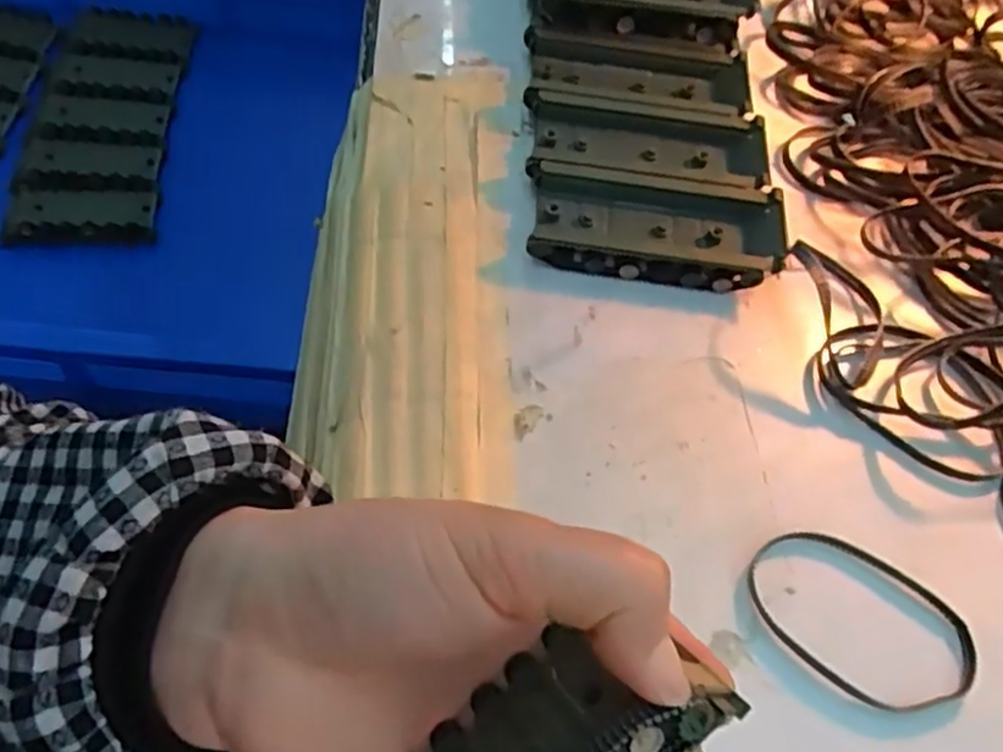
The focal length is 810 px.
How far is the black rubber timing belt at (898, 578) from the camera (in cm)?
25.4
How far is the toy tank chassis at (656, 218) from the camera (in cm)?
32.7
